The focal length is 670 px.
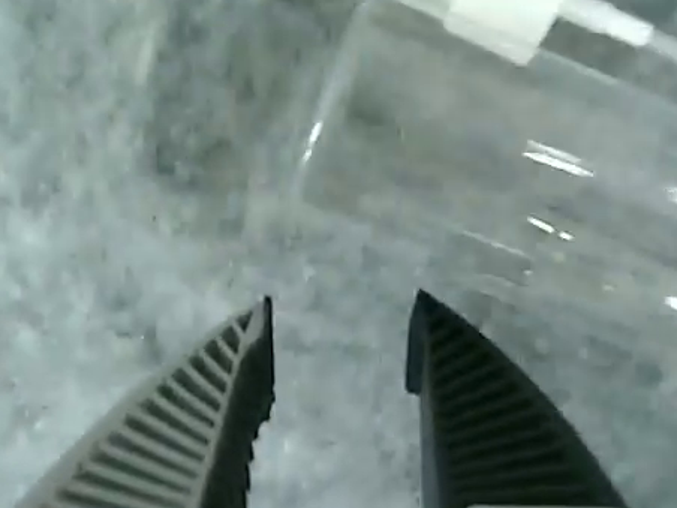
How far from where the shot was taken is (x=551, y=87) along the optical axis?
0.13 meters

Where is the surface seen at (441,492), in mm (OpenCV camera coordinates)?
(13, 30, 85)

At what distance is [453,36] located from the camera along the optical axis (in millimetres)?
125

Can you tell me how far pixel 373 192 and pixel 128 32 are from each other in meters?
0.06

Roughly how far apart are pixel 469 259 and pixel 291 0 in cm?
6.1

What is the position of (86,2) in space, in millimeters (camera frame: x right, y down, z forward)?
(-48, -48, 131)

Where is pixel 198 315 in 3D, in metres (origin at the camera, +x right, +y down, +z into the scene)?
(-0.030, 0.013, 0.147)

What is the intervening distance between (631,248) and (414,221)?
4.3cm

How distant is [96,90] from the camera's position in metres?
0.14

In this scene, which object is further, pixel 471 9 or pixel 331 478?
pixel 331 478

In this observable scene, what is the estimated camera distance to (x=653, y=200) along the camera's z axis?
0.13 meters

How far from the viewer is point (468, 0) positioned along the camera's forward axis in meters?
0.11

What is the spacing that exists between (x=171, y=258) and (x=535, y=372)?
0.08 metres

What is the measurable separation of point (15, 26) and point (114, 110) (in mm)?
24

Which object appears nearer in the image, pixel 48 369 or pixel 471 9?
pixel 471 9

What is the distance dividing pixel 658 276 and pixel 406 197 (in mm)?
53

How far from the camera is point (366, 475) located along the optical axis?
0.15m

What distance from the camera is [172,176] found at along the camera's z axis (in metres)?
0.14

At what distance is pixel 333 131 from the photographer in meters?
0.13

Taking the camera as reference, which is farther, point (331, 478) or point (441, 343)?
point (331, 478)

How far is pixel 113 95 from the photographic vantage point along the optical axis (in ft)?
0.44
